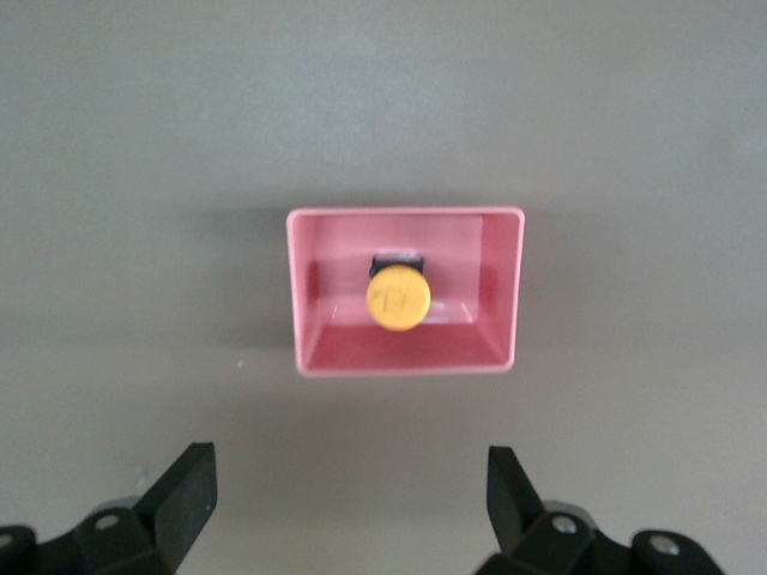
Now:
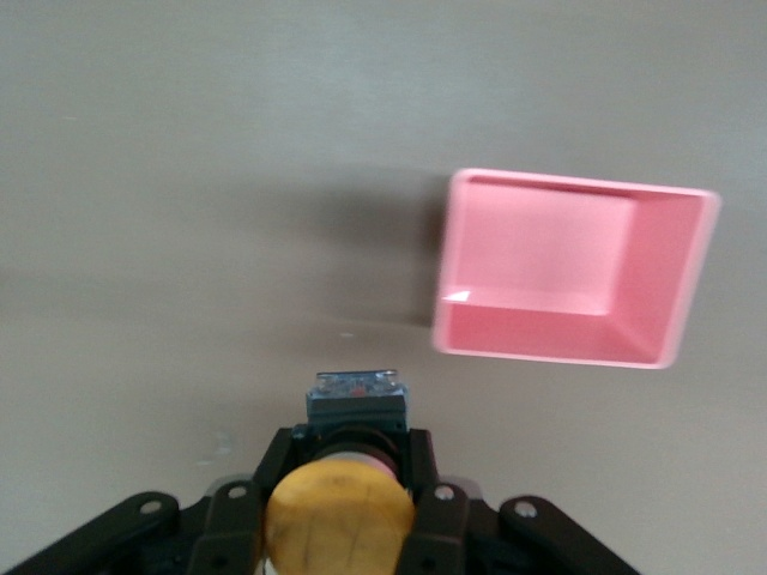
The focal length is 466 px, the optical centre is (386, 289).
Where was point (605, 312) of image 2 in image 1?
[473, 319]
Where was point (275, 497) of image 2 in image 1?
on the gripper
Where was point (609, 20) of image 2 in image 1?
[432, 58]
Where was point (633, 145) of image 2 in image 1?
[474, 166]
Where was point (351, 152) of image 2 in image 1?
[216, 198]
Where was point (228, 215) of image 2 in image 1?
[112, 265]
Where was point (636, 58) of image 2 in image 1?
[463, 88]
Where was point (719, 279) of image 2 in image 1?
[576, 278]
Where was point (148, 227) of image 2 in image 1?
[39, 283]
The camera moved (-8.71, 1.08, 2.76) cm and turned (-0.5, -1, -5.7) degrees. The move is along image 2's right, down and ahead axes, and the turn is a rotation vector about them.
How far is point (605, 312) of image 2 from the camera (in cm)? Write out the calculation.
Match in image 1: (473, 319)
Lens distortion: small
Corrected for the turn = (473, 319) rotated by (0.5, 1, 5.7) degrees = (478, 324)
Parallax in x = 478 − 605 = -127 px
Pixels from centre = 478 − 386 = 92 px
Depth = (focal length × move right − pixels from centre × move ahead) ÷ parallax = (466 × (-8.71) − 92 × 2.76) ÷ (-127) = (-4058.86 − 253.92) ÷ (-127) = -4312.78 ÷ (-127) = 34.0 cm
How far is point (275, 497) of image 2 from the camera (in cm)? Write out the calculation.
Match in image 1: it moves with the camera, so can't triangulate
Depth by eye ≈ 11.5 cm
